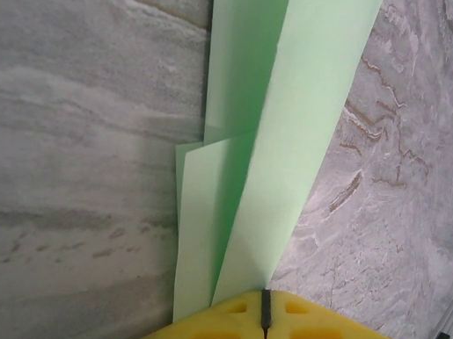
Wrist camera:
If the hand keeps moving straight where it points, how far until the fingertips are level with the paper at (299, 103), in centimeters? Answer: approximately 2.0 centimeters
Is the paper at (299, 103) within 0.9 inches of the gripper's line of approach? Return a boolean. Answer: false
